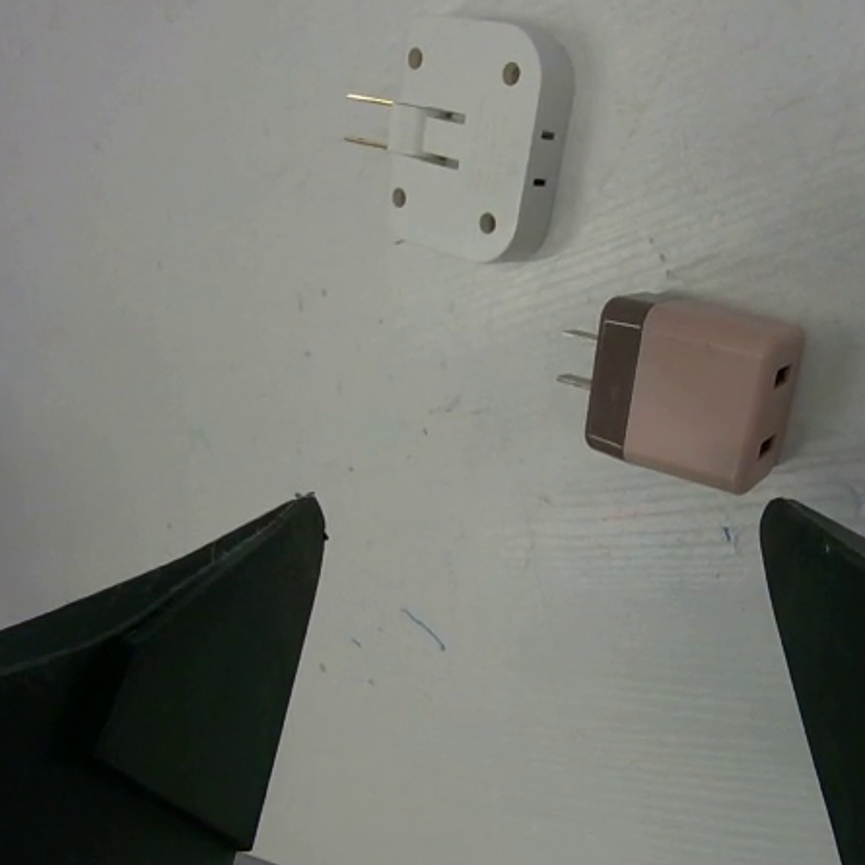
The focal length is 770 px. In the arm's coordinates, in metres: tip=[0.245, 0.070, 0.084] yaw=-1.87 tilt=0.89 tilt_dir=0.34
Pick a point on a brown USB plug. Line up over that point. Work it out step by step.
Brown USB plug: at (694, 380)
Going straight down, the gripper lands at: (656, 465)
Error right in the image ≈ 0.010 m
Error up in the image ≈ 0.023 m
Image right, in the arm's axes = (cos(yaw), sin(yaw)) = (cos(-1.87), sin(-1.87)) = (-0.295, -0.956)
Image up, in the arm's axes = (-sin(yaw), cos(yaw)) = (0.956, -0.295)
Move = error right × image right + error up × image up = 0.010 × (-0.295, -0.956) + 0.023 × (0.956, -0.295) = (0.019, -0.016) m
New position = tip + move = (0.245, 0.070) + (0.019, -0.016) = (0.264, 0.054) m
Distance to move = √(0.019² + (-0.016)²) = 0.025 m
Lined up to begin with (within 0.02 m)? 0.025 ≥ 0.02, so no
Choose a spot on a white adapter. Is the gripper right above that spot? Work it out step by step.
White adapter: at (483, 107)
Going straight down, the gripper lands at: (656, 465)
Error right in the image ≈ -0.060 m
Error up in the image ≈ 0.090 m
Image right, in the arm's axes = (cos(yaw), sin(yaw)) = (cos(-1.87), sin(-1.87)) = (-0.295, -0.956)
Image up, in the arm's axes = (-sin(yaw), cos(yaw)) = (0.956, -0.295)
Move = error right × image right + error up × image up = -0.060 × (-0.295, -0.956) + 0.090 × (0.956, -0.295) = (0.104, 0.031) m
New position = tip + move = (0.245, 0.070) + (0.104, 0.031) = (0.349, 0.101) m
Distance to move = √(0.104² + 0.031²) = 0.109 m
Lined up (within 0.02 m)? 0.109 ≥ 0.02, so no
